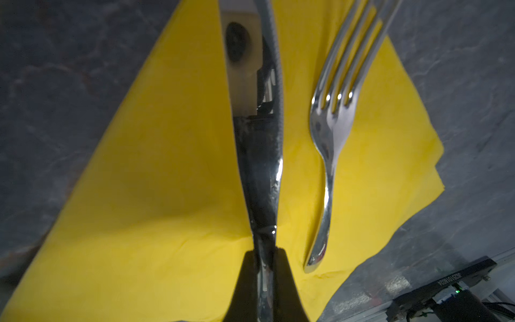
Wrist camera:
If one arm comes in from the left edge of the photo and another from the right, which arm is farther from the yellow paper napkin at <167, 194>, right or left?
(A) left
(B) right
(B)
Suppose the photo fades out column by column, beginning on the right. Is the yellow paper napkin at <167, 194> gone before the middle of the picture?
(A) yes
(B) no
(B)
